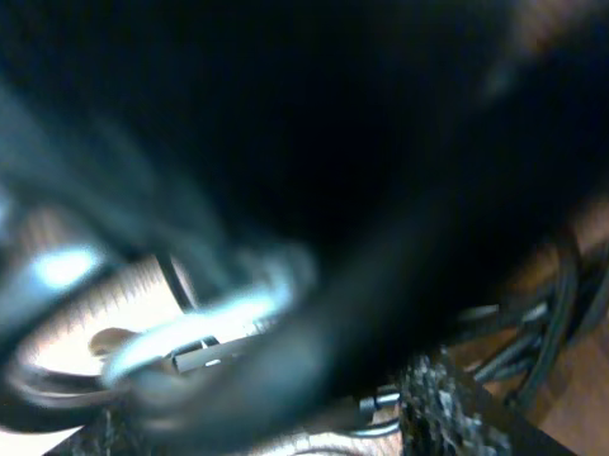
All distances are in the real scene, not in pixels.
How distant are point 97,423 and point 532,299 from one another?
5.47 inches

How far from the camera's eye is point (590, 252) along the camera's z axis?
0.468 feet

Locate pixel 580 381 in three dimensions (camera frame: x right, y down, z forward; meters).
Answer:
(0.090, 0.050, 0.137)

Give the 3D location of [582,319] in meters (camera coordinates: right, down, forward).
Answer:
(0.093, 0.031, 0.140)

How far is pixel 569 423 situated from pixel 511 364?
0.079 ft

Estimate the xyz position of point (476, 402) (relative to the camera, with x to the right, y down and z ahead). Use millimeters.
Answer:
(27, 27, 64)

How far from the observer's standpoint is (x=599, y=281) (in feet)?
0.458

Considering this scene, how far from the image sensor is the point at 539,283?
0.476 ft

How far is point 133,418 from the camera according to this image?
6.1 centimetres

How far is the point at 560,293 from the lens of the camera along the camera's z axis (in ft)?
0.464

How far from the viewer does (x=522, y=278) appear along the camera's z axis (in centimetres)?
14.8

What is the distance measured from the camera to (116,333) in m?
0.196

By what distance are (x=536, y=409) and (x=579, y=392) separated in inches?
0.57

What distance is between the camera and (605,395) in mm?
134

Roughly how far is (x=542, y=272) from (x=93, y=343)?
0.653 ft

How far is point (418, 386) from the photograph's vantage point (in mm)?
83
